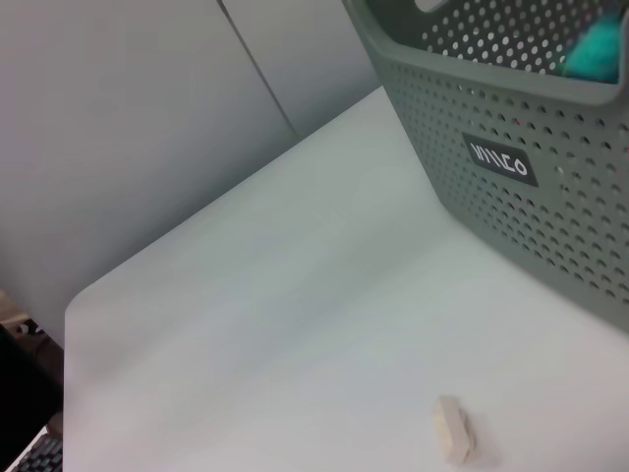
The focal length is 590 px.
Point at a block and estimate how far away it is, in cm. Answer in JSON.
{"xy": [454, 430], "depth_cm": 30.7}
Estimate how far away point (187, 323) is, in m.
0.538
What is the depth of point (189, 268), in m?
0.617
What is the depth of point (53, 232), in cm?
68.4
